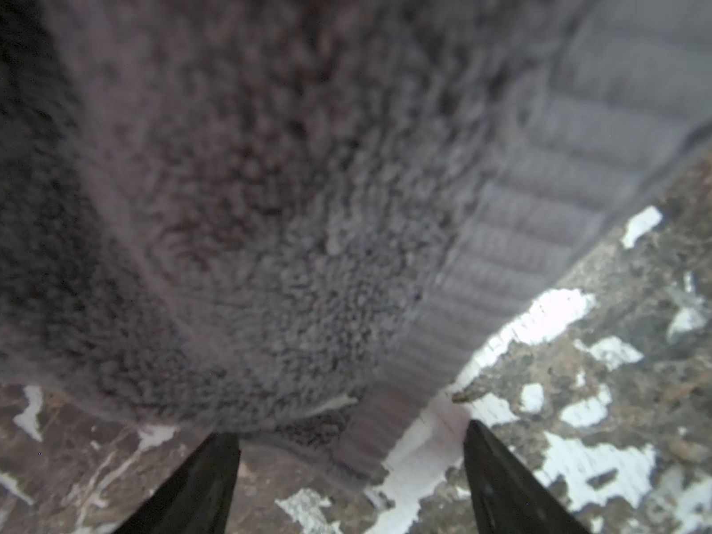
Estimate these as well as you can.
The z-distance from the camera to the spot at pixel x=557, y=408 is 94 mm.
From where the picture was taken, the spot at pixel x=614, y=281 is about 85 mm away.
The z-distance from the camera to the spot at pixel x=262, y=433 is 97 mm.
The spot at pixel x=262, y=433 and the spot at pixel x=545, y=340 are 91 mm apart.
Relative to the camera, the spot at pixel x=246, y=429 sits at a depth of 92 mm.
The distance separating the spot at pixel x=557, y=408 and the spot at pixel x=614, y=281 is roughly 39 mm.
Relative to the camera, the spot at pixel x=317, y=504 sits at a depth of 104 mm.
